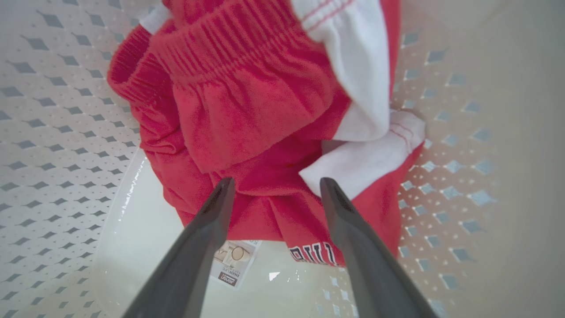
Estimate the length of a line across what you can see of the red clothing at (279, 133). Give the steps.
Actual size: about 17.4 cm
Edges: (140, 133), (425, 133)
Size in the image = 425 - 140 = 285 px
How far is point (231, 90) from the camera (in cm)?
7.5
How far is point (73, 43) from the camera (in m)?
0.101
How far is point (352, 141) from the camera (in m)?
0.116
